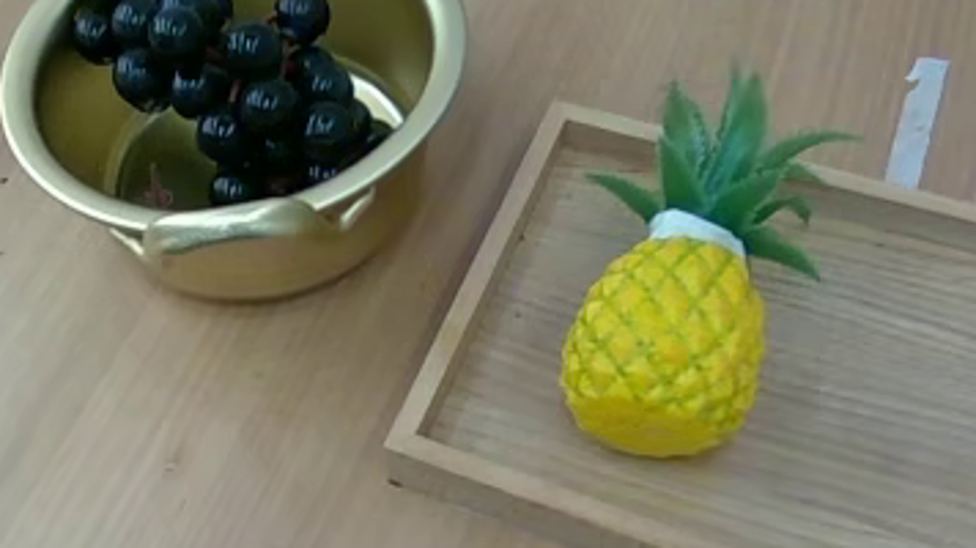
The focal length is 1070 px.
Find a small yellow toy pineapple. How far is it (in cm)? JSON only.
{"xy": [662, 352], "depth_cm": 30.1}
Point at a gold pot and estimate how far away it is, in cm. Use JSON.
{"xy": [108, 160], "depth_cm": 43.8}
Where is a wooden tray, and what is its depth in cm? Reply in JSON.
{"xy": [960, 494], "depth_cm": 32.8}
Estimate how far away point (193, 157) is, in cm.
43.9
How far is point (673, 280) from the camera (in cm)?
31.1
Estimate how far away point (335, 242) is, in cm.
37.2
